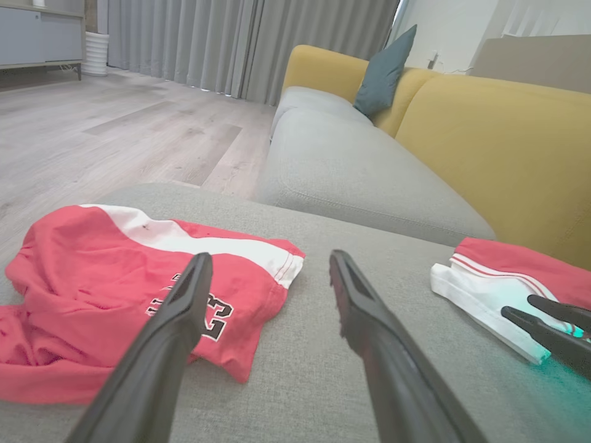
What's the depth to the surface at 578,276? Tell me briefly. -> Somewhere near 0.33 m.
Checking: how far is the surface at 181,29 from my camera right now? Answer in a sentence. -> The surface at 181,29 sits about 3.26 m away.
For this image, is the surface at 207,42 less than 6 m away from the camera? Yes or no? -> Yes.
How far into the scene is the surface at 375,24, counting from the camera? Tell me briefly. -> Estimated at 3.31 m.
Report the point-to-point distance between the surface at 318,32 and the surface at 470,194. Tell me briefly. -> Just about 3.12 m.
depth of the surface at 318,32
Tell me briefly. -> 3.34 m from the camera.
What's the length of the vector from the surface at 578,276 to the surface at 375,24? Answer in a sentence. -> They're about 3.71 m apart.
